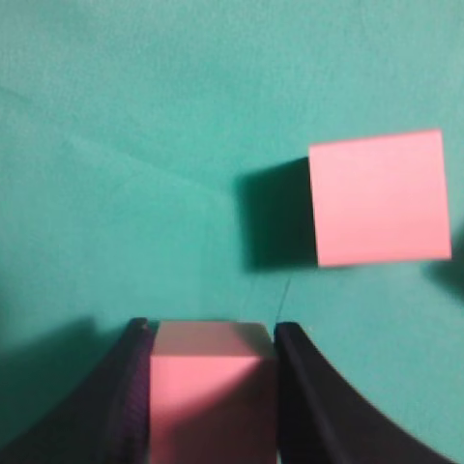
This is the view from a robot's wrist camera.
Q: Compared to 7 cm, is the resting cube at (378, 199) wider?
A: no
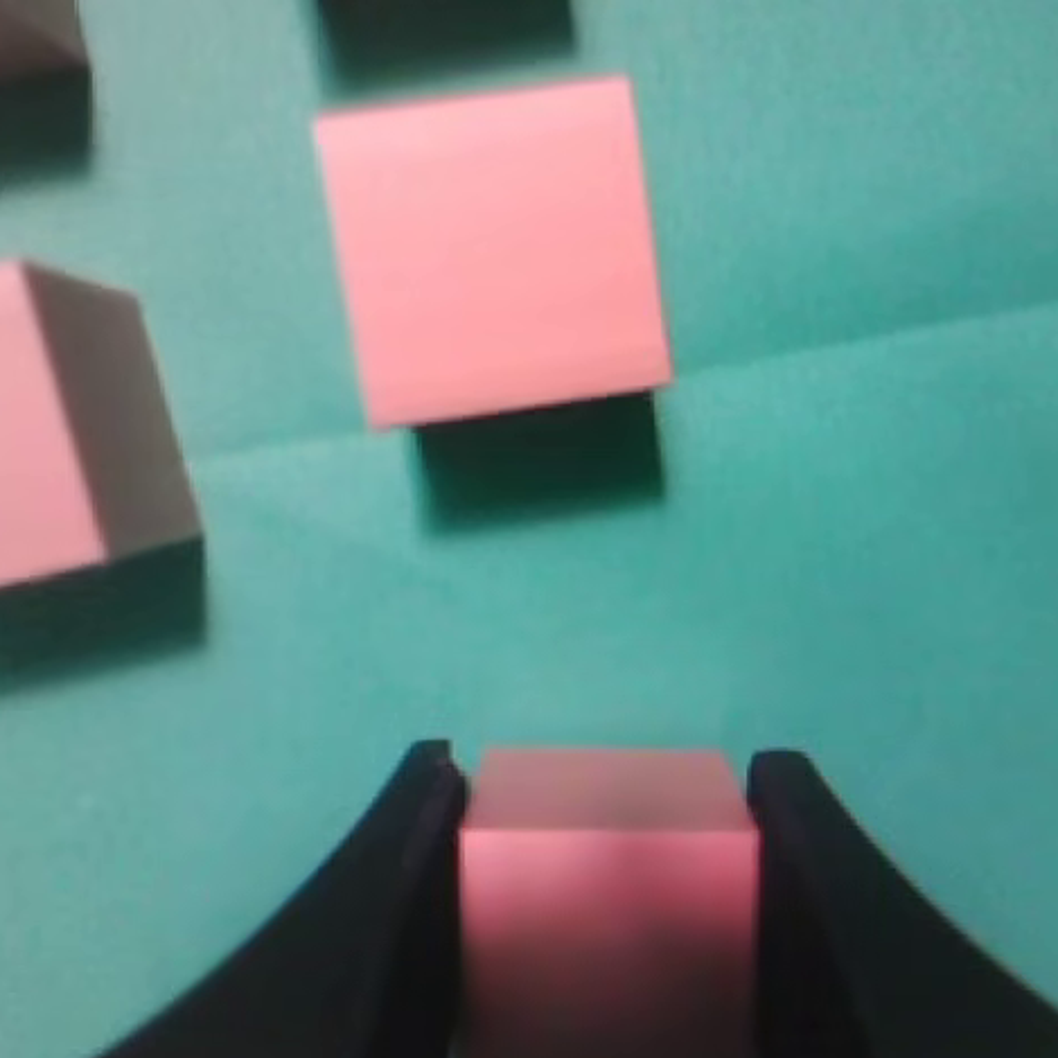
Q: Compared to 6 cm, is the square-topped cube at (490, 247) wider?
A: no
